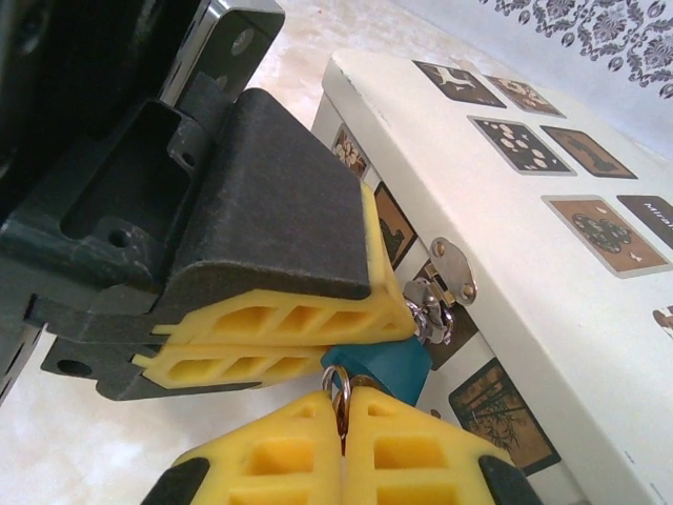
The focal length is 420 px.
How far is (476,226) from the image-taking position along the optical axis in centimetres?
12.5

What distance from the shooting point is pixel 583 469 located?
3.69 inches

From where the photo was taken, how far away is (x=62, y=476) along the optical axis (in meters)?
0.149

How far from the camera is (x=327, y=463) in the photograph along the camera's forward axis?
62mm

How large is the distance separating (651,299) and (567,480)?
0.069m

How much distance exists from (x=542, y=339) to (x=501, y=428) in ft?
0.096

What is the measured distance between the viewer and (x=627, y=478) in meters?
0.086

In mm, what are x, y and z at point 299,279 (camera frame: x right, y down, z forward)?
(-6, 4, 66)

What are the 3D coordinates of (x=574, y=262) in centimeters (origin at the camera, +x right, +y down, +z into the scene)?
(7.6, 0.2, 13.1)

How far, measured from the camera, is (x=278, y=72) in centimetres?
37.0

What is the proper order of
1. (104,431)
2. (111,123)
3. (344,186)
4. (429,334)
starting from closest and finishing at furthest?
1. (111,123)
2. (344,186)
3. (429,334)
4. (104,431)

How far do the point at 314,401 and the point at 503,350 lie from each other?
5.6 centimetres

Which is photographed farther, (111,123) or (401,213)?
(401,213)

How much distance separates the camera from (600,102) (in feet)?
1.552

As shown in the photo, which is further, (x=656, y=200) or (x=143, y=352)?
(x=656, y=200)

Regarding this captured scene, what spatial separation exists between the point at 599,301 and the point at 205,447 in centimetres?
11.4

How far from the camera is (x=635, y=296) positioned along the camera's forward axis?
0.423 feet

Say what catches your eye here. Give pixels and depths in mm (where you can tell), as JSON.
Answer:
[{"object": "box", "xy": [505, 242], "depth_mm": 125}, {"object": "padlock", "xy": [381, 364], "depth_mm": 103}, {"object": "key", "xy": [337, 386]}]
